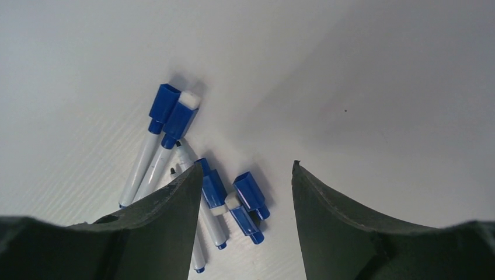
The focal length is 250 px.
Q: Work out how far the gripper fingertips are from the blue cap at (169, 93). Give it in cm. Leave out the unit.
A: 6.8
